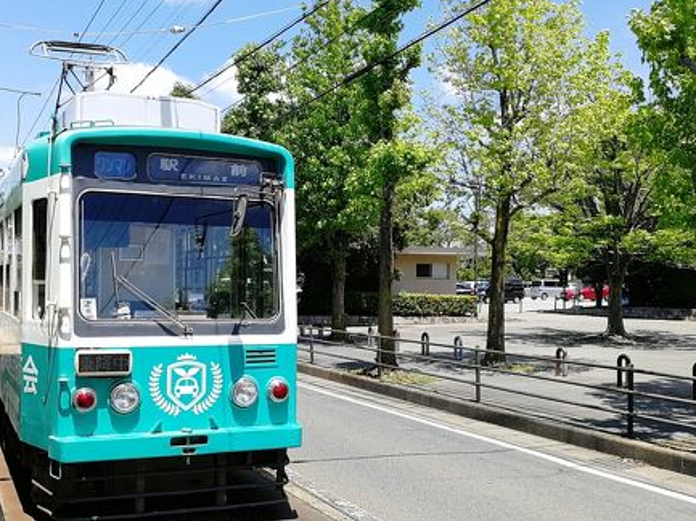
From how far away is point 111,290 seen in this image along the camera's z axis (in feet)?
20.9

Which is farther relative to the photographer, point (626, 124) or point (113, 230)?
point (626, 124)

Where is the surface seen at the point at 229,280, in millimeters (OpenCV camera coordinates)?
(-990, 167, 6852)

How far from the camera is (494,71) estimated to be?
19.7 m

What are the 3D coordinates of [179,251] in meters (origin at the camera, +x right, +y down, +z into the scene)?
(-1.36, -0.07, 6.62)

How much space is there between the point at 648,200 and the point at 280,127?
43.7ft

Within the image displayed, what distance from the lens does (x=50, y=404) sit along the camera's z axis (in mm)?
6148

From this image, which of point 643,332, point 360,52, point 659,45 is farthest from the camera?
point 643,332

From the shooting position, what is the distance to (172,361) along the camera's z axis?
6.43m

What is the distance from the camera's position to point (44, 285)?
253 inches

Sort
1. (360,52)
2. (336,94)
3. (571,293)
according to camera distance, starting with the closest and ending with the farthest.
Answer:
(360,52) → (336,94) → (571,293)

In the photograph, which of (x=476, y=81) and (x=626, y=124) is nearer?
(x=626, y=124)

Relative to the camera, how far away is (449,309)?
4477cm

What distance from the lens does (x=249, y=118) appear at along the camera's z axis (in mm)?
33720

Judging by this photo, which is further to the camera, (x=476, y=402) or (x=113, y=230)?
(x=476, y=402)

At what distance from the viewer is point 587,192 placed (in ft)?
86.7

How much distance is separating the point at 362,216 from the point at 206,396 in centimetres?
1777

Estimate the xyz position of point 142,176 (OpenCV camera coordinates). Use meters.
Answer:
(-1.64, -0.67, 6.53)

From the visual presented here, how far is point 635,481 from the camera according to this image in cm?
919

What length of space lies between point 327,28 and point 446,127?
17.6 ft

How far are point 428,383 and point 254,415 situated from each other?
35.2 ft

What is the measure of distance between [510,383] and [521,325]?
22537mm

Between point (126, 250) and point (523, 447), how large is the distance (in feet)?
21.7
